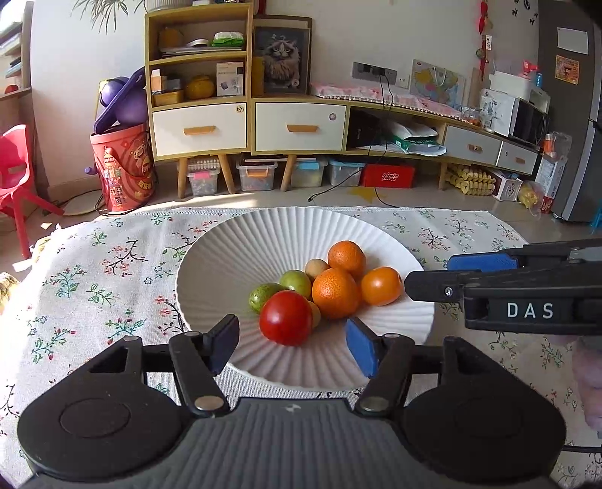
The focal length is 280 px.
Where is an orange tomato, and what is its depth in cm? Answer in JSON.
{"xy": [381, 284], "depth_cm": 20.6}
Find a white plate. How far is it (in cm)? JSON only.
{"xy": [247, 252], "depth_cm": 26.1}
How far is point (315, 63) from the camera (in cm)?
105.3
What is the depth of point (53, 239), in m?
0.276
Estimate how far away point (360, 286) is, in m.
0.221
